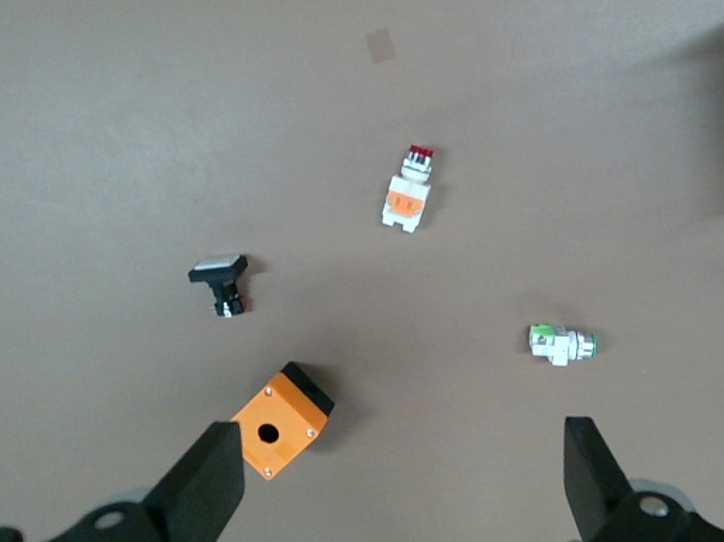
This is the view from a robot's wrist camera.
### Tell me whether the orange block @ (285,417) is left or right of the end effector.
left

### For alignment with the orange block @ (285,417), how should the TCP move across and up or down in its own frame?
14.2 cm to the left, 15.6 cm down

